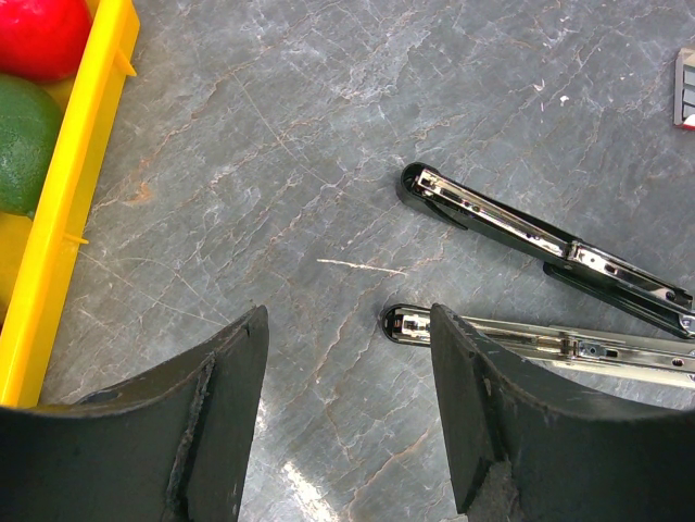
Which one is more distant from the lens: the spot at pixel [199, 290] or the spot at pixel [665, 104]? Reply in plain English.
The spot at pixel [665, 104], by depth.
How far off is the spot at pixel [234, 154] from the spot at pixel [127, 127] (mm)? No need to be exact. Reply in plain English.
Approximately 78 mm.
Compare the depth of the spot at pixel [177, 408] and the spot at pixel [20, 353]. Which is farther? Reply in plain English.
The spot at pixel [20, 353] is further.
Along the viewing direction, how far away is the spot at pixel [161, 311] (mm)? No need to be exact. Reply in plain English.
About 294 mm.
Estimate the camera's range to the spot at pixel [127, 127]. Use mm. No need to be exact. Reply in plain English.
About 306 mm from the camera.
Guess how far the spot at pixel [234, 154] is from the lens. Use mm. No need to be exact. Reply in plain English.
Around 316 mm.
